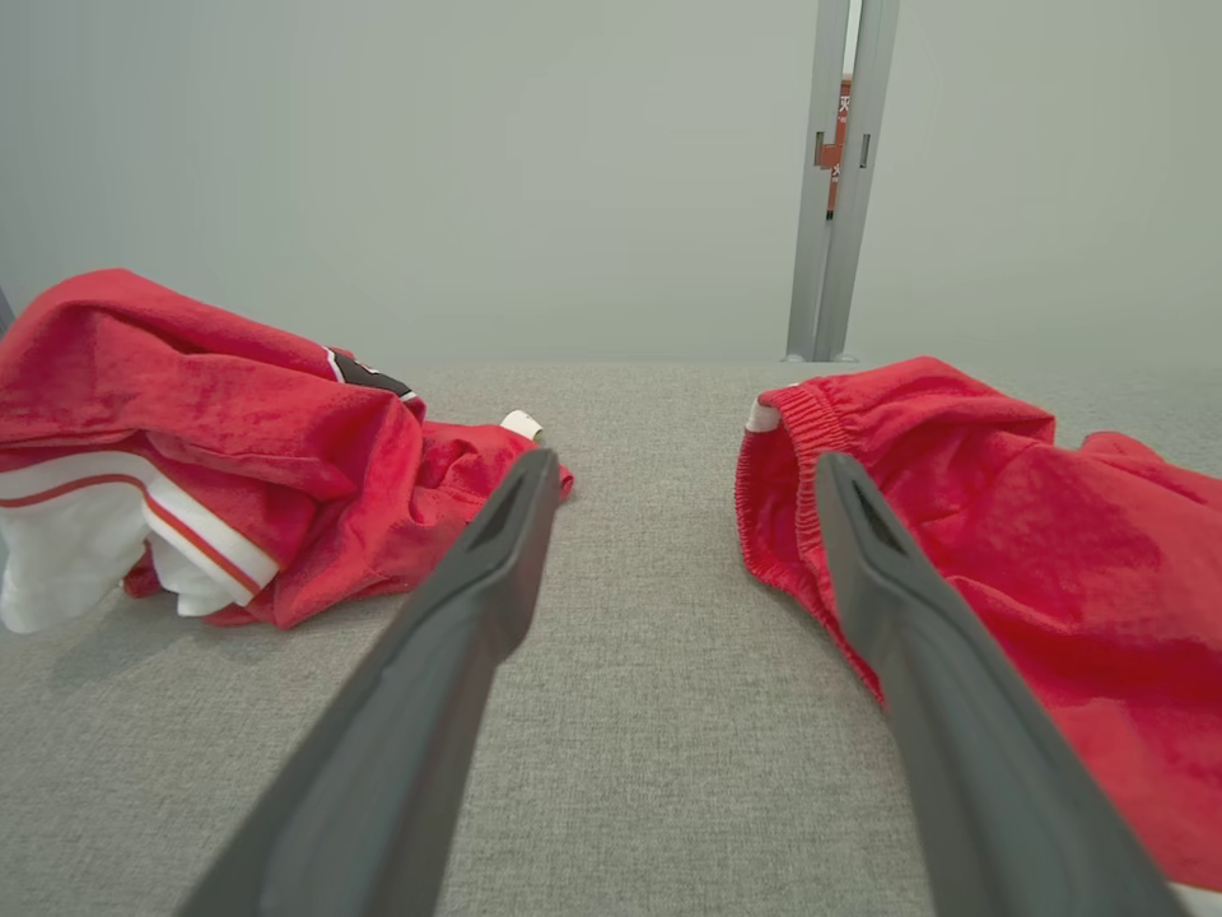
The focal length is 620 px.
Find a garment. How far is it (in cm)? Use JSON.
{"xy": [205, 462], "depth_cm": 21.0}
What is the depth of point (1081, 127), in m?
0.67
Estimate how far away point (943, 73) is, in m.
0.64
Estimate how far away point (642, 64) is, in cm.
63.1
